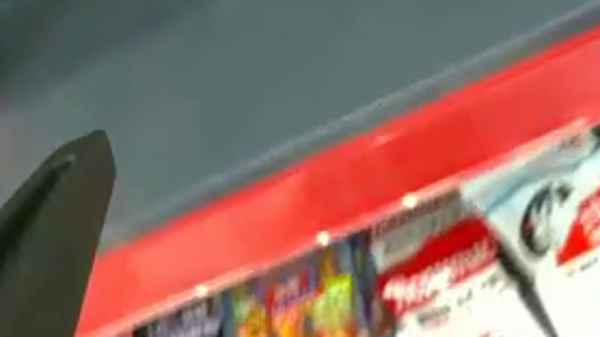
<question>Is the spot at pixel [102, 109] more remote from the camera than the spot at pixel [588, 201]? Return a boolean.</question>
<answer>false</answer>
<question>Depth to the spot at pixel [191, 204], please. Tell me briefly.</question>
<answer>I'd estimate 331 mm.</answer>
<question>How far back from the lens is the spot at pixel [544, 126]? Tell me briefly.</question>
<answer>I'd estimate 298 mm.</answer>
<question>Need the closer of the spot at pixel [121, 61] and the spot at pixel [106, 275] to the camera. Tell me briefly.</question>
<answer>The spot at pixel [106, 275].</answer>
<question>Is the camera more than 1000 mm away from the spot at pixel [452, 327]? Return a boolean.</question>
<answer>false</answer>
